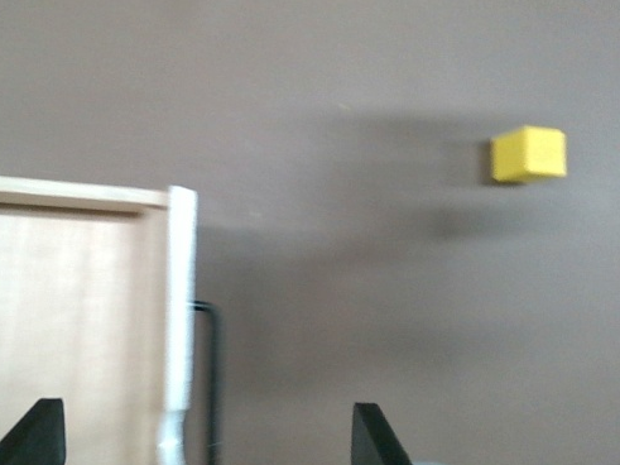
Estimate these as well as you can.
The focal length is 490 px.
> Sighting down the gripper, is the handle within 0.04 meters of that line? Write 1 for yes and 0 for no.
0
